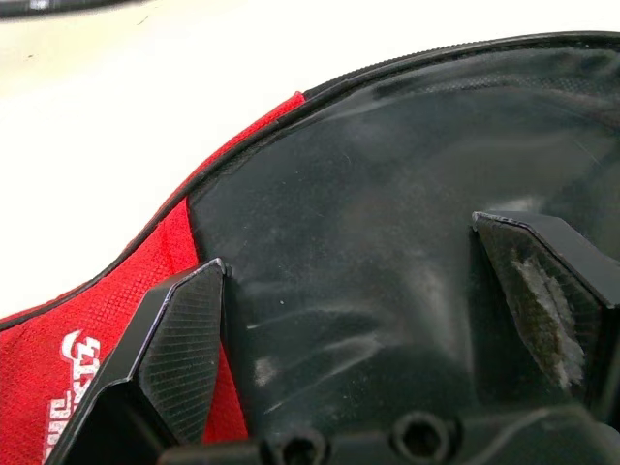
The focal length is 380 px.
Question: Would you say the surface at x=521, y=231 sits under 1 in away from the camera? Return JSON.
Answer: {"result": false}

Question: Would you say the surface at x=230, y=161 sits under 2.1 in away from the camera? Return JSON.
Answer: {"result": false}

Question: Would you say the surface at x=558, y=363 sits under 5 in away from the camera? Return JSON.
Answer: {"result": true}

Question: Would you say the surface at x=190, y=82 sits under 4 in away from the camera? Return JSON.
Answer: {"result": false}

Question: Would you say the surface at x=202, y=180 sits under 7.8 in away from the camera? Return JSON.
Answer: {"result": true}

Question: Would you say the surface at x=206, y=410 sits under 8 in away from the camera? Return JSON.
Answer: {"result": true}

